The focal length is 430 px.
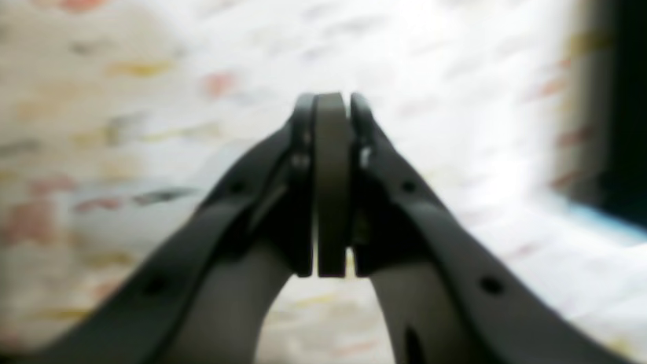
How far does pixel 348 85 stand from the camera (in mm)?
192

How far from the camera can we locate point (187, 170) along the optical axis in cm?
20.0

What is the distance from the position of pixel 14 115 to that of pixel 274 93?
0.115m

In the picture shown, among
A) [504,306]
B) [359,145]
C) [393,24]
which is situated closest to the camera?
[504,306]

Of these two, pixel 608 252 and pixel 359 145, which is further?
pixel 608 252

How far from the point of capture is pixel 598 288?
20.8 cm

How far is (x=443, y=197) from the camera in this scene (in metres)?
0.202

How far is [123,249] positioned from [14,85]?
3.44 inches

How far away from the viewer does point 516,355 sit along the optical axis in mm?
54

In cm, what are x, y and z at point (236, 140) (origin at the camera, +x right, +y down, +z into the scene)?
(-4.0, -2.0, 19.7)

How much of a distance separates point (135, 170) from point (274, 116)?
0.070 metres

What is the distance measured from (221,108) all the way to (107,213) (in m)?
0.073

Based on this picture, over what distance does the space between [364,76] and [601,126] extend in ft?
0.371

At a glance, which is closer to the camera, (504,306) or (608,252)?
(504,306)

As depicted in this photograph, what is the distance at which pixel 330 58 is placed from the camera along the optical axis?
0.189 m

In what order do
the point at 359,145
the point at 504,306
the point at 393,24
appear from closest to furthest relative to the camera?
the point at 504,306, the point at 359,145, the point at 393,24

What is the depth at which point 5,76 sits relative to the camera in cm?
18.3

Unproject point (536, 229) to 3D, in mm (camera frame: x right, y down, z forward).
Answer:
(101, 22, 204)

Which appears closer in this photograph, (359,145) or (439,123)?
(359,145)

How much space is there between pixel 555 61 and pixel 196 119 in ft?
0.546

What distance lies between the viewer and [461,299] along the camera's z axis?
63mm

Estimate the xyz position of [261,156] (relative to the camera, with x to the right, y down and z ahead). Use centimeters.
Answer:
(-1.4, -0.6, 9.8)

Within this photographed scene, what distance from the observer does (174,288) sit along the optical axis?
66 mm
